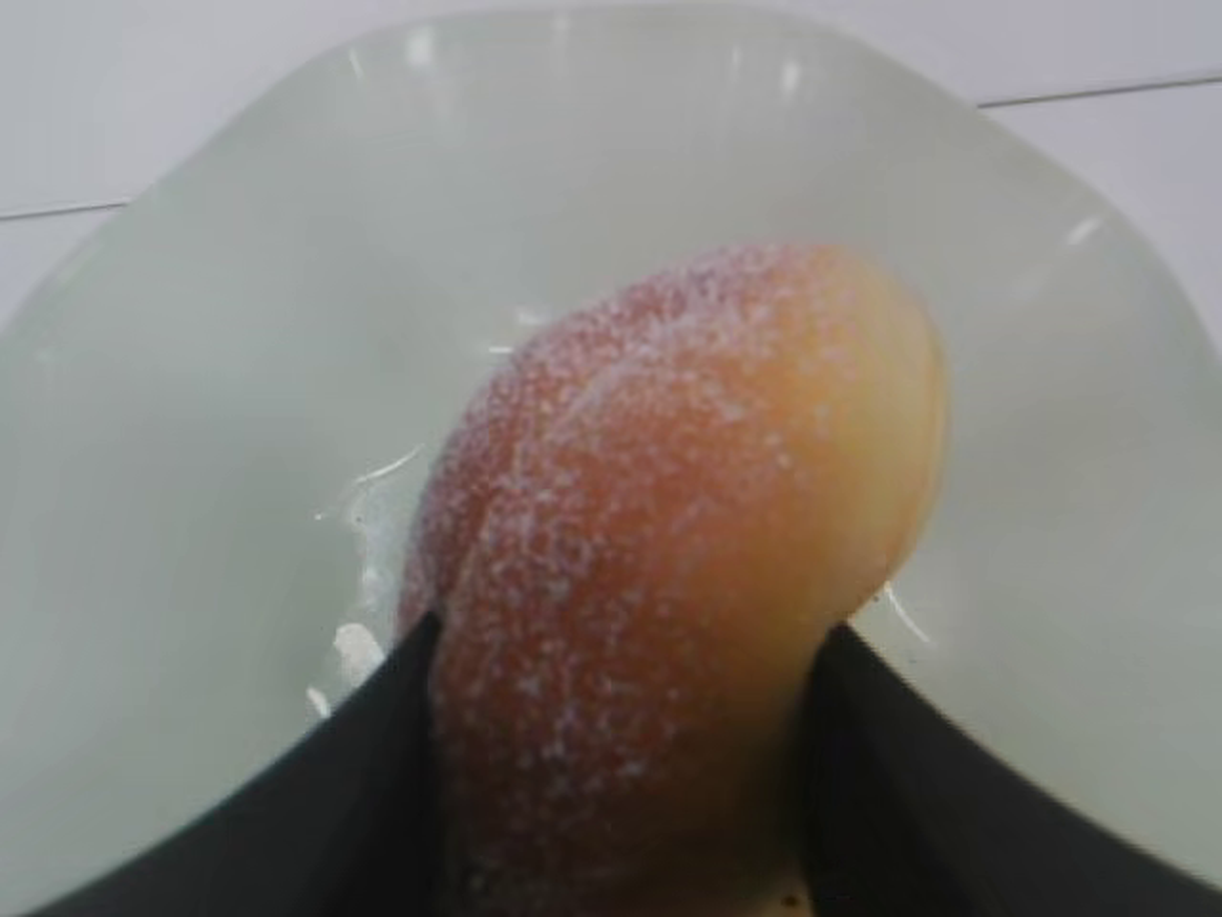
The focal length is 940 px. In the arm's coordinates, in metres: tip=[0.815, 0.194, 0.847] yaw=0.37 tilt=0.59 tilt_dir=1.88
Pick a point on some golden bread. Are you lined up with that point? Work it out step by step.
Golden bread: at (669, 574)
Where the gripper would land: (630, 675)
Offset right in the image: about 0.002 m
Offset up in the image: about 0.011 m
Image right, in the arm's axes = (cos(yaw), sin(yaw)) = (cos(0.37), sin(0.37)) = (0.932, 0.362)
Image up, in the arm's axes = (-sin(yaw), cos(yaw)) = (-0.362, 0.932)
Move = offset right * image right + offset up * image up = 0.002 * (0.932, 0.362) + 0.011 * (-0.362, 0.932) = (-0.002, 0.011) m
Goal = tip + move = (0.815, 0.194) + (-0.002, 0.011) = (0.813, 0.205) m
Distance to move = sqrt((-0.002)^2 + 0.011^2) = 0.011 m
Lined up (within 0.02 m)? 0.011 < 0.02, so yes
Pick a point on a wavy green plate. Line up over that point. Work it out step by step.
Wavy green plate: at (191, 383)
Where the gripper would land: (630, 675)
Offset right in the image: about -0.076 m
Offset up in the image: about 0.049 m
Image right, in the arm's axes = (cos(yaw), sin(yaw)) = (cos(0.37), sin(0.37)) = (0.932, 0.362)
Image up, in the arm's axes = (-sin(yaw), cos(yaw)) = (-0.362, 0.932)
Move = offset right * image right + offset up * image up = -0.076 * (0.932, 0.362) + 0.049 * (-0.362, 0.932) = (-0.089, 0.018) m
Goal = tip + move = (0.815, 0.194) + (-0.089, 0.018) = (0.726, 0.212) m
Distance to move = sqrt((-0.089)^2 + 0.018^2) = 0.091 m
Lined up before the move (within 0.02 m)? 0.091 >= 0.02, so no
